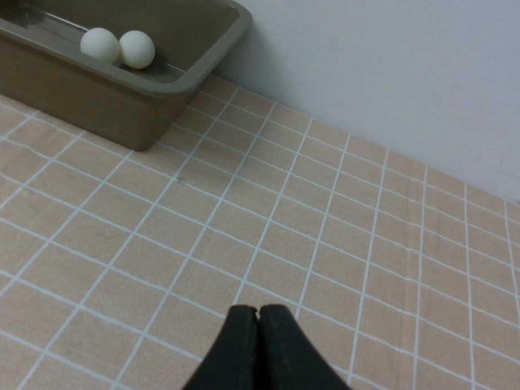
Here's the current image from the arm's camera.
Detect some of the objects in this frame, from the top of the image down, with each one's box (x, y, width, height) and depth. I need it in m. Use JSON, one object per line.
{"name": "white ball", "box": [80, 27, 40, 36], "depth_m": 0.534}
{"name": "white ball", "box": [119, 31, 36, 38], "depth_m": 0.555}

